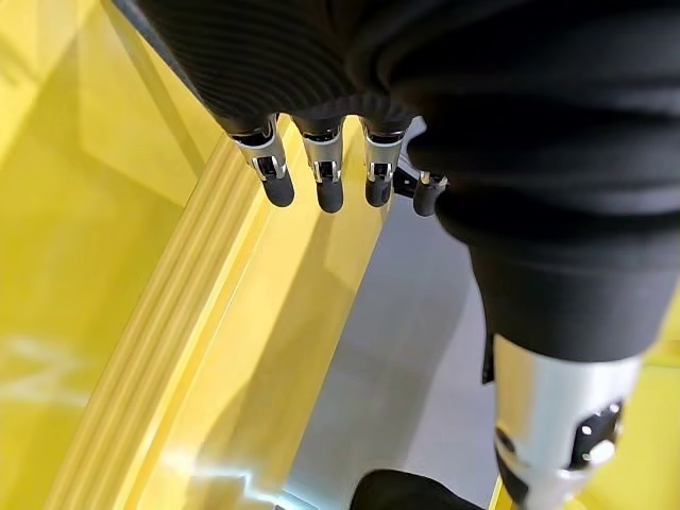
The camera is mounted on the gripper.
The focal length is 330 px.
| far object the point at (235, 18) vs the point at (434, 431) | The point at (434, 431). |
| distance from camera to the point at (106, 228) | 17 inches. |
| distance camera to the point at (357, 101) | 4 inches. |
